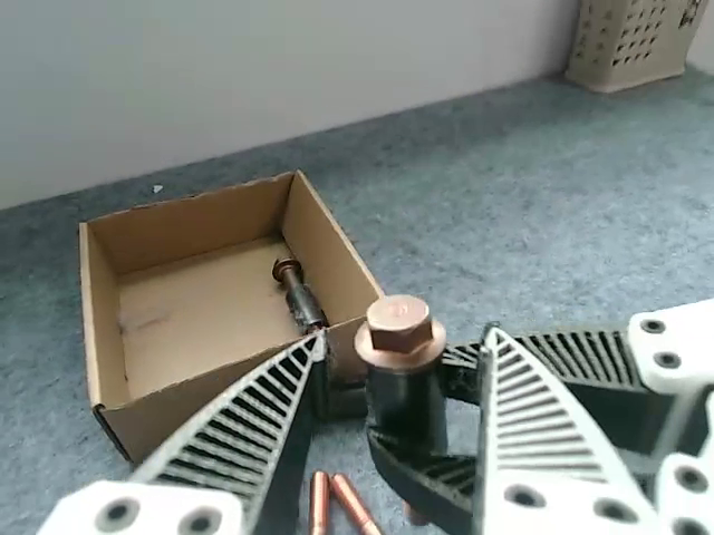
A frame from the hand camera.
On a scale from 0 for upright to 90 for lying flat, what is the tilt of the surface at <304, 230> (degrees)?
20
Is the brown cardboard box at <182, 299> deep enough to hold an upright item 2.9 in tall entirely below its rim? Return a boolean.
False
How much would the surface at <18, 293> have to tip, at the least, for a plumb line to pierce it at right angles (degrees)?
0
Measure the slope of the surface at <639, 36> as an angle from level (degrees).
89
